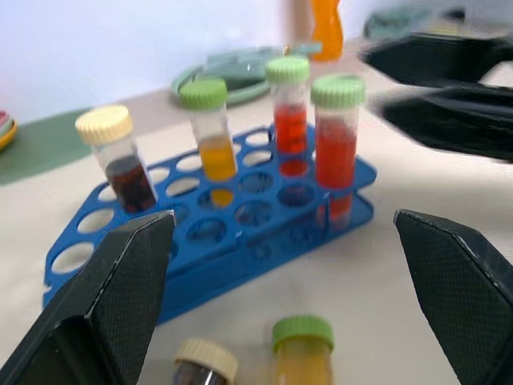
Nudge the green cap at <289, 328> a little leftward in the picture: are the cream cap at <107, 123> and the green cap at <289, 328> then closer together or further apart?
Closer together.
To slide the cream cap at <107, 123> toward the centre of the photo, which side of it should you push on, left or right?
Left.
